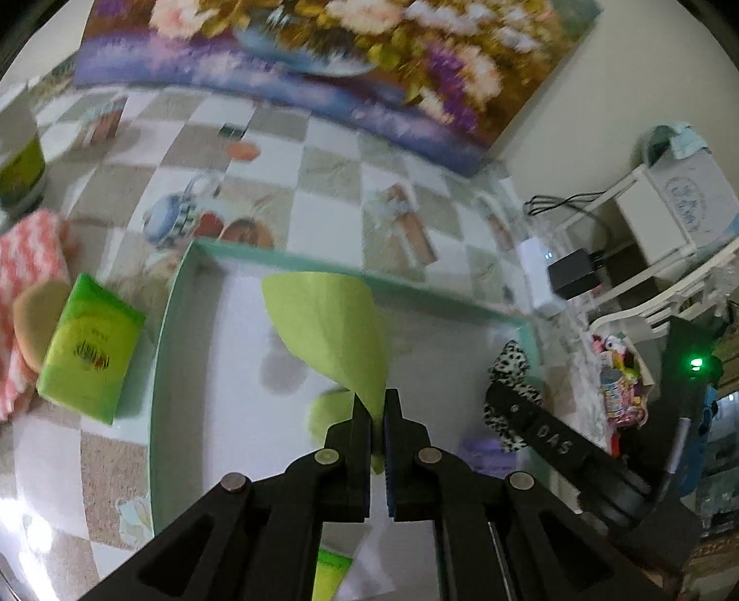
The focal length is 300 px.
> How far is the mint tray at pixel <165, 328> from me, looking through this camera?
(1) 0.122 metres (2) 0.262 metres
1
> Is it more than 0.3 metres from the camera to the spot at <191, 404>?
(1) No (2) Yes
1
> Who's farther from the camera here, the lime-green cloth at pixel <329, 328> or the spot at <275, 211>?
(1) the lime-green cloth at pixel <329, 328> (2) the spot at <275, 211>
2
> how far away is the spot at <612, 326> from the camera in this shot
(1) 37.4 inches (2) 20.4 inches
2
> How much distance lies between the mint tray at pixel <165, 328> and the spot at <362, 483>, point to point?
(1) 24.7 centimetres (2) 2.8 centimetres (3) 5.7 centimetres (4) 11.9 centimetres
4
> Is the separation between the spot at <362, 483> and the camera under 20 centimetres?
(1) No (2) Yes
2
